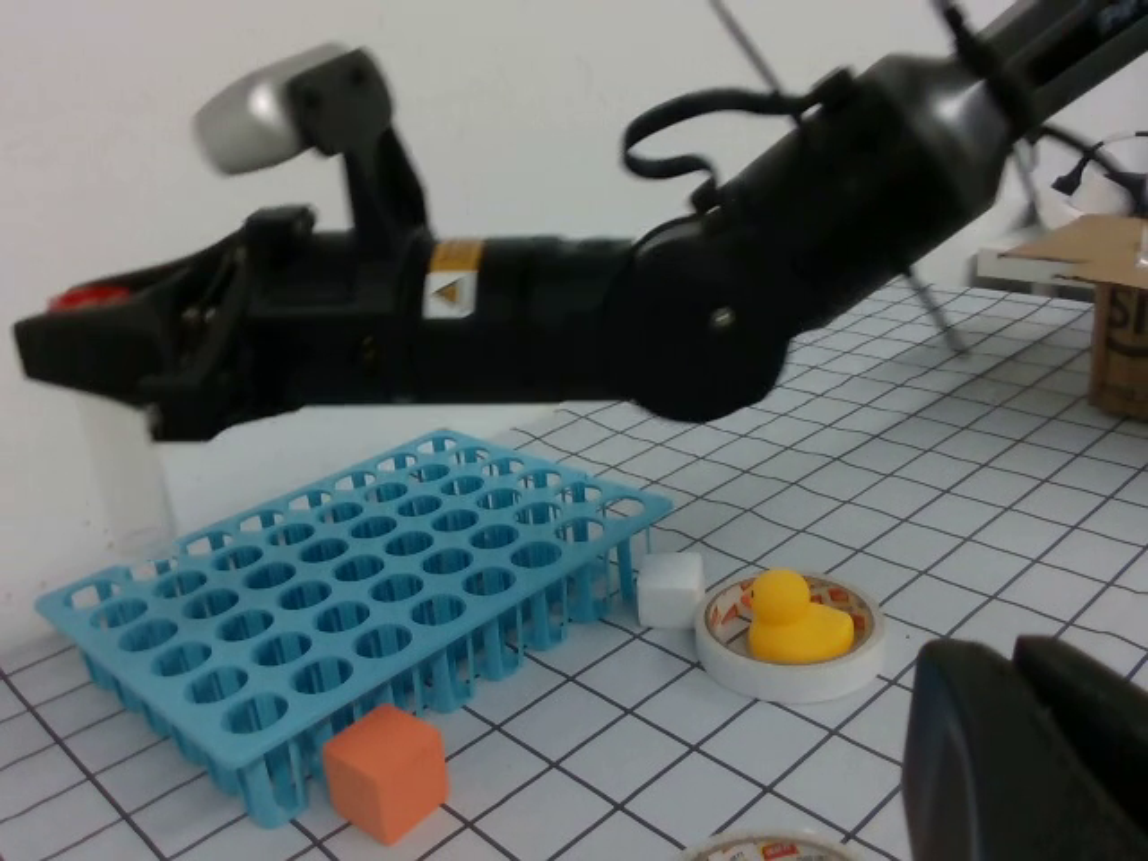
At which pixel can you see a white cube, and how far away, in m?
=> <668, 589>, 0.564 meters
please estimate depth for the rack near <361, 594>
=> roughly 0.534 meters
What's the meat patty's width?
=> This image doesn't seem to have a meat patty in it.
